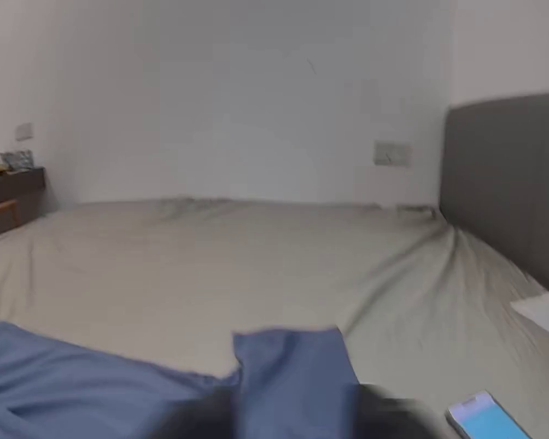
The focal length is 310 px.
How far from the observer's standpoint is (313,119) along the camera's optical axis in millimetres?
1377

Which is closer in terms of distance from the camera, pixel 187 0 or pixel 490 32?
pixel 490 32

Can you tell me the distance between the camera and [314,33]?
1.306m

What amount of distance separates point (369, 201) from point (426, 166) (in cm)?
33.1

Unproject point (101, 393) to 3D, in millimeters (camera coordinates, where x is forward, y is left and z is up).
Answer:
(349, 251, -235)

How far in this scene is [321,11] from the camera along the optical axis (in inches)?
50.53

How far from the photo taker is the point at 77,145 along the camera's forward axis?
59.06 inches

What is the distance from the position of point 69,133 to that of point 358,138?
5.073ft

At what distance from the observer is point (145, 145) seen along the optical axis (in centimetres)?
146.8

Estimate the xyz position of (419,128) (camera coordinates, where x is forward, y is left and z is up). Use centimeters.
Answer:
(133.2, -67.2, 44.5)

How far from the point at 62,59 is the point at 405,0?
188.7 cm

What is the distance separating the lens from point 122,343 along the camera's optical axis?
48.8 cm

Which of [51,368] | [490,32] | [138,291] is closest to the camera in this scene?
[51,368]

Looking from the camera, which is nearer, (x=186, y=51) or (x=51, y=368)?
(x=51, y=368)

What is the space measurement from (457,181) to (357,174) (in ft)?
1.502

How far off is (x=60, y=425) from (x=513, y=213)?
117.7cm

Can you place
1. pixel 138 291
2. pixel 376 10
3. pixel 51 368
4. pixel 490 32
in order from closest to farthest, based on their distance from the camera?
pixel 51 368 → pixel 138 291 → pixel 490 32 → pixel 376 10

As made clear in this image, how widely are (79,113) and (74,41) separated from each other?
18.21 inches

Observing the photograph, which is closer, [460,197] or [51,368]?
[51,368]

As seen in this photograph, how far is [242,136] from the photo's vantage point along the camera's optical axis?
142.0cm

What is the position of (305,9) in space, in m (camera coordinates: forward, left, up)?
(1.289, -0.129, 1.019)

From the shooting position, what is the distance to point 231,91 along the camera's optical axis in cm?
138.9

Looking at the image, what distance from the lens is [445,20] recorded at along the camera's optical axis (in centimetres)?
122.0
